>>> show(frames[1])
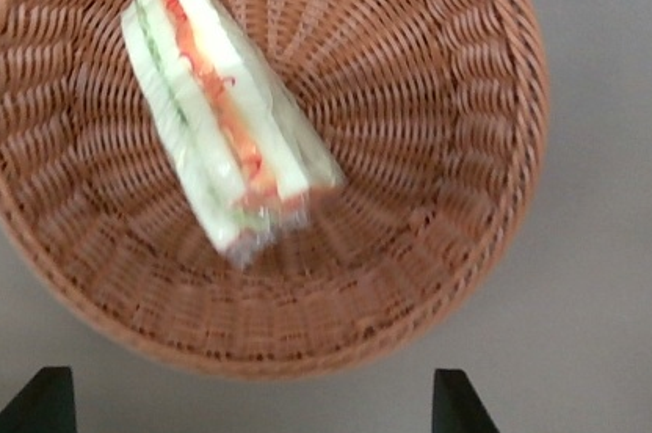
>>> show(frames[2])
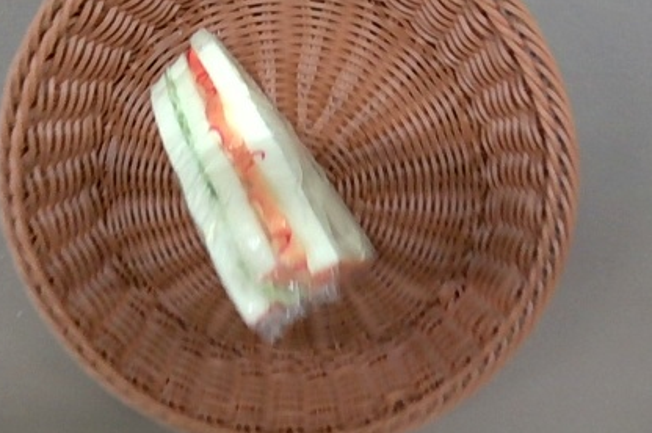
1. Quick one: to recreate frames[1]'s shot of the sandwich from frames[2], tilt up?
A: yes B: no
B
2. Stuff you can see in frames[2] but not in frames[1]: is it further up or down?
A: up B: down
A
